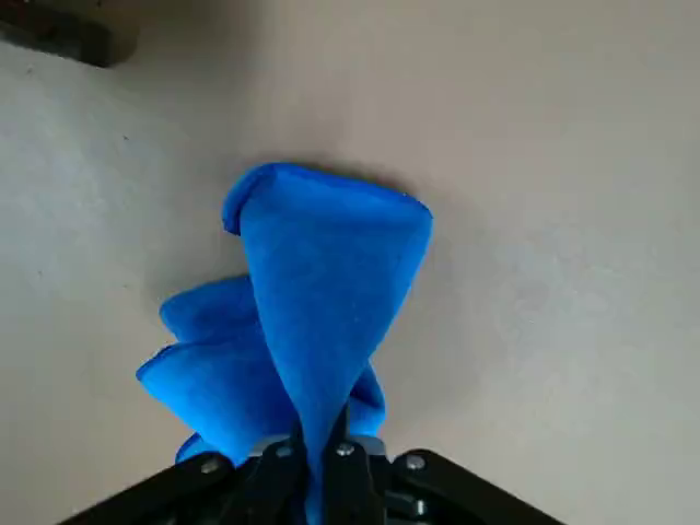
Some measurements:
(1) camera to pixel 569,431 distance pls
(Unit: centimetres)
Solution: 24.9 centimeters
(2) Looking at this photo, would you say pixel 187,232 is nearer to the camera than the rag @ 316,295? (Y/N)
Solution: N
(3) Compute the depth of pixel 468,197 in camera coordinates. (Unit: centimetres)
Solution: 21.9 centimeters
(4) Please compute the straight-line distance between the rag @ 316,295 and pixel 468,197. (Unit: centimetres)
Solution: 10.6 centimeters
